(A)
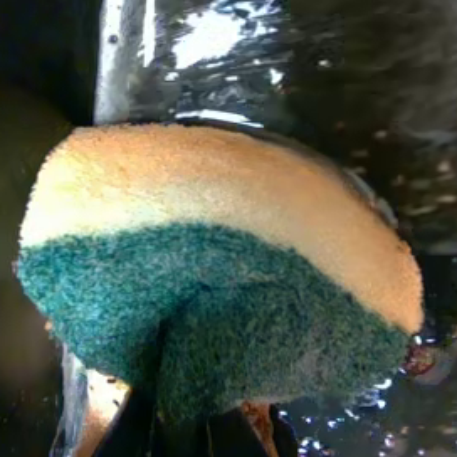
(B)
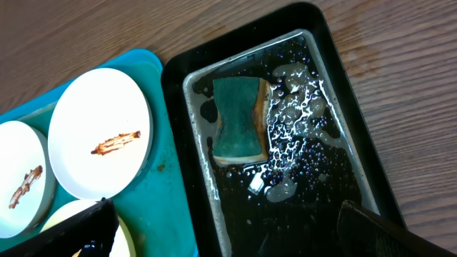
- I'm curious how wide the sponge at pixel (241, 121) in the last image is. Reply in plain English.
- I'd put it at 55 millimetres.
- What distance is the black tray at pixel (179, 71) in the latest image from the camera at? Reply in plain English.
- Estimated at 287 millimetres.
